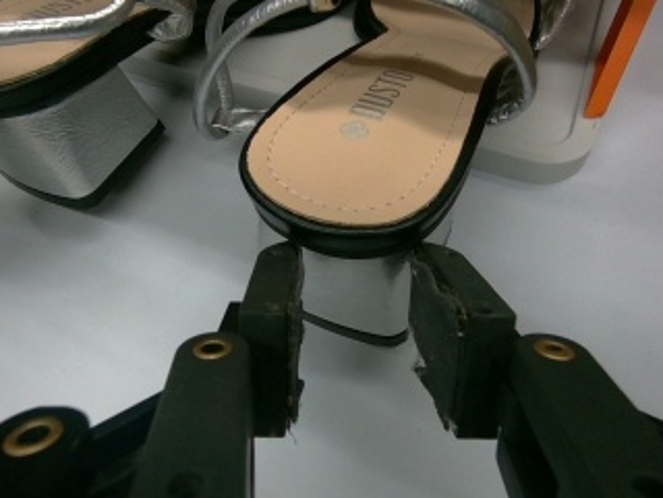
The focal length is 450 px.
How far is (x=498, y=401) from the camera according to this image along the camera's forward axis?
0.239ft

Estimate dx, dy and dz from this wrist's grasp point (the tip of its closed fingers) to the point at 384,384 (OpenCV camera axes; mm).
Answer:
(11, 37, 31)

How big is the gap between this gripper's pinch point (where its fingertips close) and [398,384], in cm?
5.1

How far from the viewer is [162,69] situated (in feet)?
0.714

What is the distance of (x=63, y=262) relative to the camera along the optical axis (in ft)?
0.569

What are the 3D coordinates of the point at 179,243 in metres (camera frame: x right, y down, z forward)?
(-0.060, -0.002, 0.175)

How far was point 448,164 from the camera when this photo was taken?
90 millimetres

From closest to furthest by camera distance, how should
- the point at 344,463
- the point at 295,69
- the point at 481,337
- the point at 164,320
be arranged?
the point at 481,337 → the point at 344,463 → the point at 164,320 → the point at 295,69

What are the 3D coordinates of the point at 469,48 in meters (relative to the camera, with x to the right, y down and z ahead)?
(0.039, -0.057, 0.130)

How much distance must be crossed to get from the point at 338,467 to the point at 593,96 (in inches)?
6.51

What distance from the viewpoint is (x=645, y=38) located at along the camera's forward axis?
220 millimetres

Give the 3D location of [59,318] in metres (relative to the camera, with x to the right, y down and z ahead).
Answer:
(-0.100, 0.025, 0.161)

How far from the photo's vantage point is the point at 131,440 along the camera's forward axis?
6.1 centimetres

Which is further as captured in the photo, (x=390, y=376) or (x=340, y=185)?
(x=390, y=376)

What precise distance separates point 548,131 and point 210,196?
0.456 feet

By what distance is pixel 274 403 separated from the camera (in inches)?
2.84

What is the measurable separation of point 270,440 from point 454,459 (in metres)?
0.055

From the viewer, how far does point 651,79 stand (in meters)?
0.206

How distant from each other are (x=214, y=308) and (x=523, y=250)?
11.4 cm

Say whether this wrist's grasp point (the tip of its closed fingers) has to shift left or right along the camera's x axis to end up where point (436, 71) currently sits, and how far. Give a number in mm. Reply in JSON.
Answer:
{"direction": "right", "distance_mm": 21}

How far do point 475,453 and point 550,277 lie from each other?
6.7 centimetres

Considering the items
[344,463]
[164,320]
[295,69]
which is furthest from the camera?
[295,69]

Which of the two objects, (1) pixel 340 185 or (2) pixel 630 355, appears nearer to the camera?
(1) pixel 340 185

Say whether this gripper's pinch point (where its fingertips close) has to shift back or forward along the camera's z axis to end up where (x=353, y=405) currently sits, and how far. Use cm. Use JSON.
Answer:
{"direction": "forward", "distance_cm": 2.9}

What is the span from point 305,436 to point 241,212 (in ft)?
0.291

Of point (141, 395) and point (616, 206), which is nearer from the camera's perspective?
point (141, 395)

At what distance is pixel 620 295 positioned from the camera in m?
0.155
